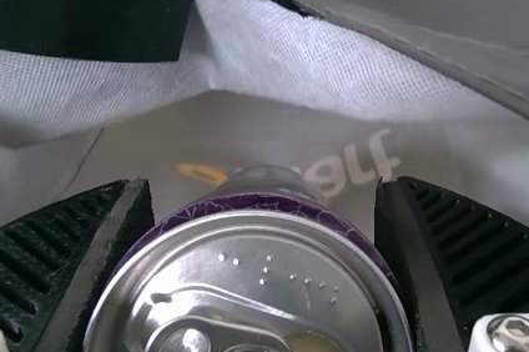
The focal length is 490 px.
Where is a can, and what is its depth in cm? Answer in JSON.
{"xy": [247, 335], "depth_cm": 7.5}
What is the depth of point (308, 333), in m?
0.079
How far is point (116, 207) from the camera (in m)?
0.102
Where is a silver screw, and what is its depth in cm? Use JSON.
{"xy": [514, 335], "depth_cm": 6.3}
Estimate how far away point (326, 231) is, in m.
0.082
